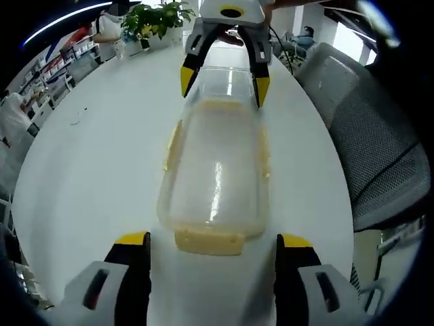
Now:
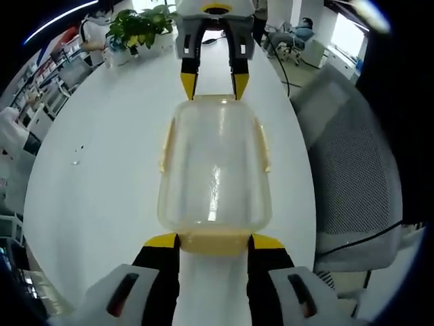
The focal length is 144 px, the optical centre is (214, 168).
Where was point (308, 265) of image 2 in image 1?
[347, 219]
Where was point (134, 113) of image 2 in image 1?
[144, 78]
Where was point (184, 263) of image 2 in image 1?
[182, 207]
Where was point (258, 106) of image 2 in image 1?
hidden
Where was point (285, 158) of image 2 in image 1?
[297, 108]
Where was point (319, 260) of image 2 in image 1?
[357, 215]
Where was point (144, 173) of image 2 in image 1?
[148, 113]
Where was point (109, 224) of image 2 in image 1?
[94, 167]
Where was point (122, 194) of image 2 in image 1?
[118, 134]
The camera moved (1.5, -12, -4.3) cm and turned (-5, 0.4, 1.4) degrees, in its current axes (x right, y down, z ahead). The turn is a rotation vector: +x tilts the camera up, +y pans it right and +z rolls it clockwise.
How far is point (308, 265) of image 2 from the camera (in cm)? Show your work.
Same point in image 1: (347, 219)
Lens distortion: too large to triangulate
Estimated depth ≈ 17.4 cm
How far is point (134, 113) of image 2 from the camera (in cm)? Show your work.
Same point in image 1: (144, 78)
Lens distortion: too large to triangulate
Estimated depth ≈ 32.3 cm
